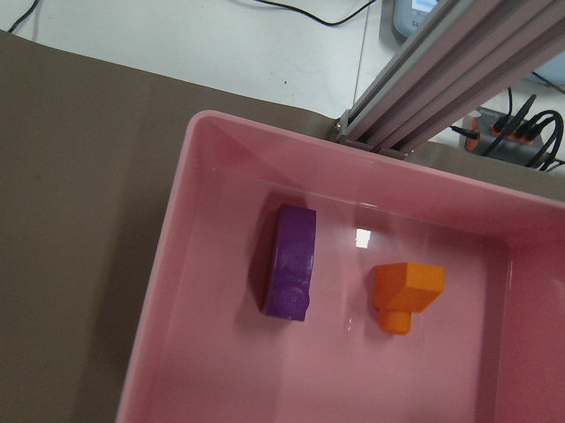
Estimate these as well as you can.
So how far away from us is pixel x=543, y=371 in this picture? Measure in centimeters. 34.8
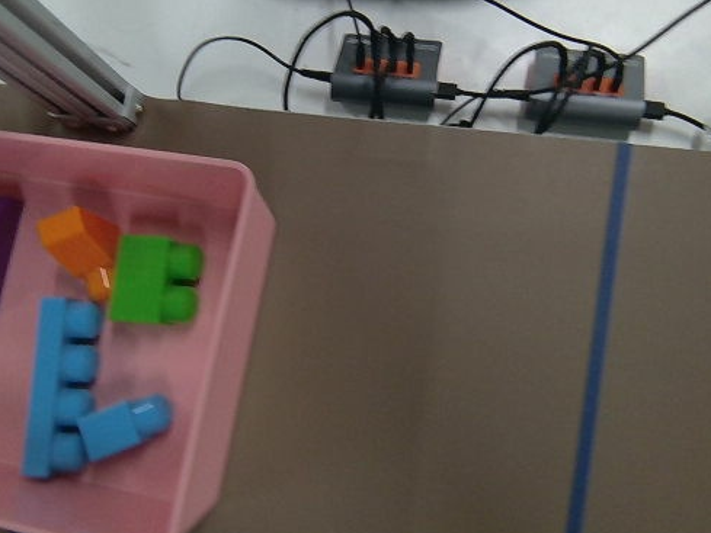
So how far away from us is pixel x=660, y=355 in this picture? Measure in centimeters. 45.9
